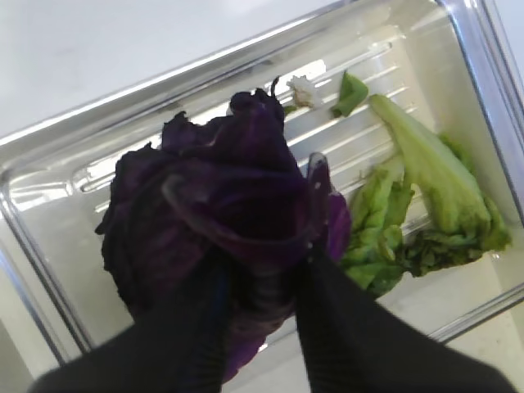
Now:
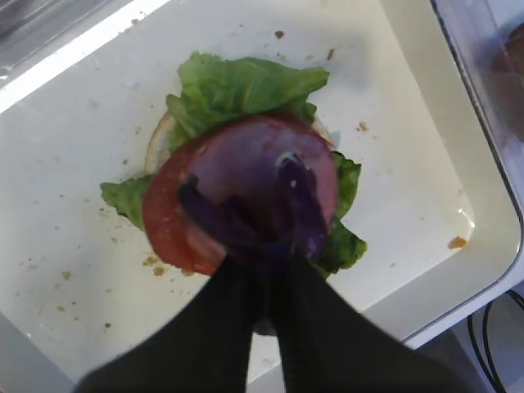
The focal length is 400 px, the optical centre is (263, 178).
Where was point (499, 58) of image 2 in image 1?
out of view
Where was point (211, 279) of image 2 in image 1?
on the gripper
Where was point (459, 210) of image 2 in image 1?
out of view
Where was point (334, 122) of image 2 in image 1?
out of view
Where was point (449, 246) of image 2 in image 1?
out of view
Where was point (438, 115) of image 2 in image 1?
out of view
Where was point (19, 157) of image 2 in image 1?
out of view
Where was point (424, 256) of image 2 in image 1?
out of view
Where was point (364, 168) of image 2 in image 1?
out of view
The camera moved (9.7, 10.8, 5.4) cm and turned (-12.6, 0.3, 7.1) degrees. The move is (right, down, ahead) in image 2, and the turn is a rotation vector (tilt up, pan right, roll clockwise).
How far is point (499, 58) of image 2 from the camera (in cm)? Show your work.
In image 1: out of view, so can't triangulate
Estimated depth: about 18.4 cm
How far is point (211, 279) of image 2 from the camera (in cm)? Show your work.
In image 1: it moves with the camera, so can't triangulate
Estimated depth: about 9.2 cm
